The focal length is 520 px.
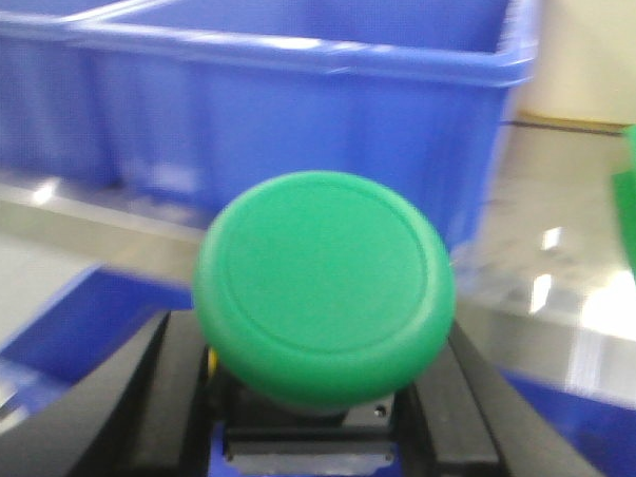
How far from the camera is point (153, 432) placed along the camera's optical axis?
8.3cm

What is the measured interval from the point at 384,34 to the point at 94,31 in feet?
1.510

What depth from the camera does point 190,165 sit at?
0.473 m

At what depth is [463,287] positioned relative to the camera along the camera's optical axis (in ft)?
1.250

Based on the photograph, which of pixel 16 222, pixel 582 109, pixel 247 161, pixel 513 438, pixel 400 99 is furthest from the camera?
pixel 582 109

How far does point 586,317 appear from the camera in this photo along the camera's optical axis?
0.360 m

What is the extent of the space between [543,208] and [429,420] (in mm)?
463

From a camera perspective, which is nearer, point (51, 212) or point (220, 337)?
point (220, 337)

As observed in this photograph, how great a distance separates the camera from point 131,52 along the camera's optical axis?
423mm

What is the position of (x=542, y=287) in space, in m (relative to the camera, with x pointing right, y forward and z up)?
(0.168, 0.400, -0.036)

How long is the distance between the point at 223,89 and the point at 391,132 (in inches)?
5.58

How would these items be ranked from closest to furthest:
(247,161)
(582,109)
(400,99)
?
(400,99) → (247,161) → (582,109)

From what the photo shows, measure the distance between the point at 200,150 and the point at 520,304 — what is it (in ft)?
0.948

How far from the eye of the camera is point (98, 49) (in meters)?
0.436

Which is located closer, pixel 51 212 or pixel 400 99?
pixel 400 99

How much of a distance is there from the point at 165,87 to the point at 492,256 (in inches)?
12.12

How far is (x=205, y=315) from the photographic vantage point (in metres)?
0.081

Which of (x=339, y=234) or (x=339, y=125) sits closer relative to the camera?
(x=339, y=234)

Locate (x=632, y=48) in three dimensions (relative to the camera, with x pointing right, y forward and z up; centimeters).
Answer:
(36.0, 60.2, 21.9)

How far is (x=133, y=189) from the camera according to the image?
1.678 ft

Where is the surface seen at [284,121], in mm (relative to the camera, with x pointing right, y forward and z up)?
(-27, 414, 94)

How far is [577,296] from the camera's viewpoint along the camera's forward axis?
0.385 meters

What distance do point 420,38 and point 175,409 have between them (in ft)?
2.460
